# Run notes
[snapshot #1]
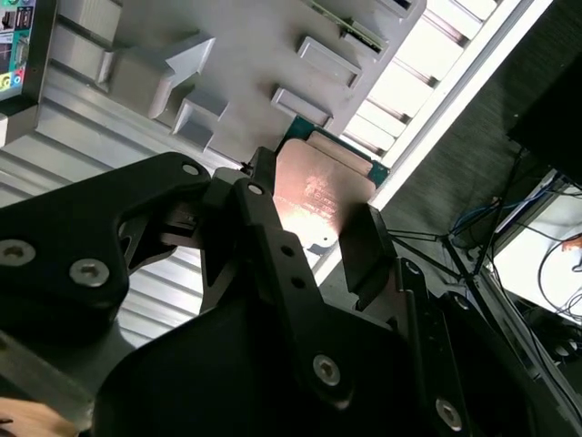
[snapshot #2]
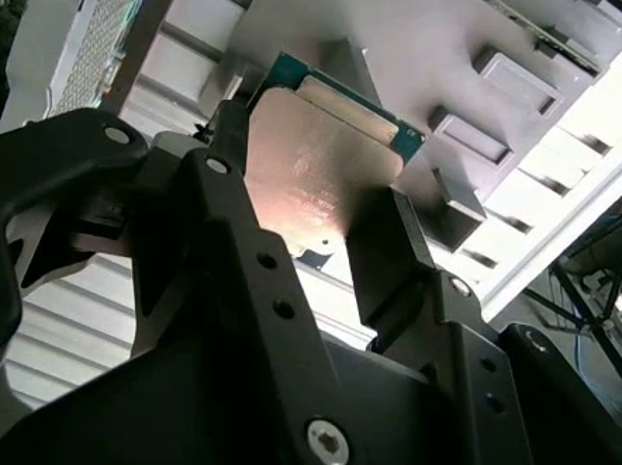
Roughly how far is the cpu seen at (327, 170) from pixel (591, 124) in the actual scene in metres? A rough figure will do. 0.32 m or so.
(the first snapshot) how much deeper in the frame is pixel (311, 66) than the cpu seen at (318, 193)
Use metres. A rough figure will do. 0.17 m more distance.
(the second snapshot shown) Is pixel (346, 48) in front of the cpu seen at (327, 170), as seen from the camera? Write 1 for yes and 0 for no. 0
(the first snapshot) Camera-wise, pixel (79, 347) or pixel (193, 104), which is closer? That's pixel (79, 347).
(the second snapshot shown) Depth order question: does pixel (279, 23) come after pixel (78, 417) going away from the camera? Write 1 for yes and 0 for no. 1
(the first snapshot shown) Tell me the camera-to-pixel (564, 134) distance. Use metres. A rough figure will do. Pixel (564, 134) sits about 1.01 m away.
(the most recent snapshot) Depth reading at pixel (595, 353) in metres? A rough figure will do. 1.72 m from the camera.
